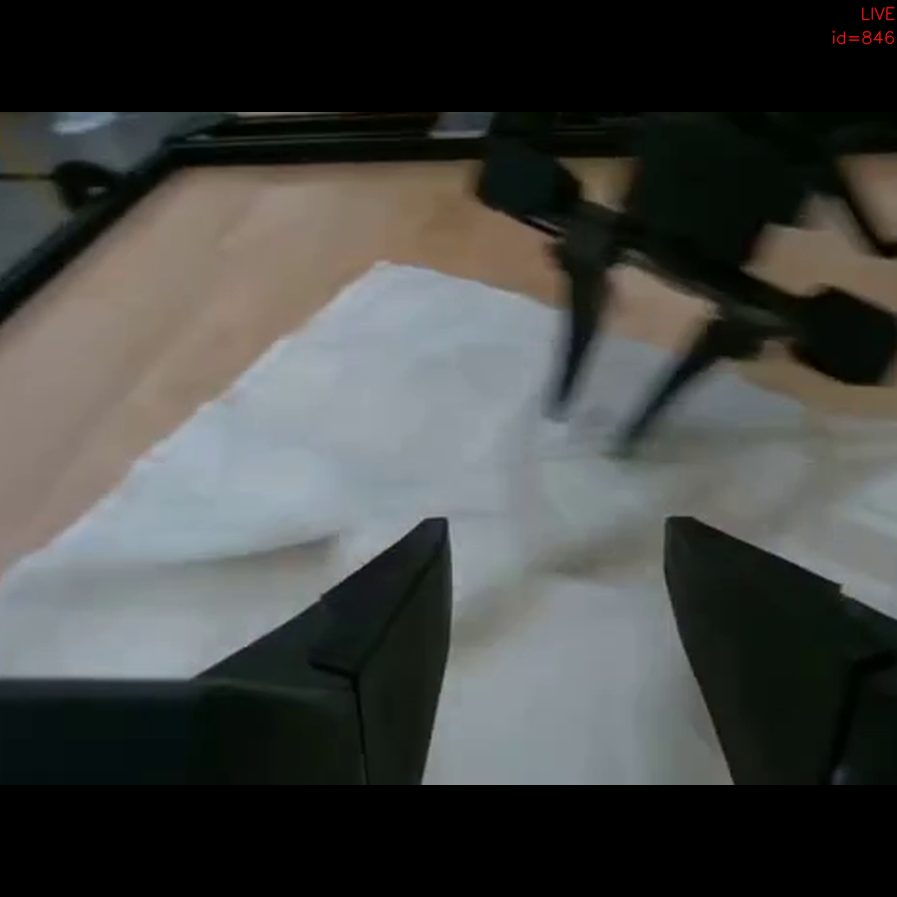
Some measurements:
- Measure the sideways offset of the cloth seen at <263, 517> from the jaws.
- 5.2 inches to the left.
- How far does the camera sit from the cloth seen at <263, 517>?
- 12.7 inches.
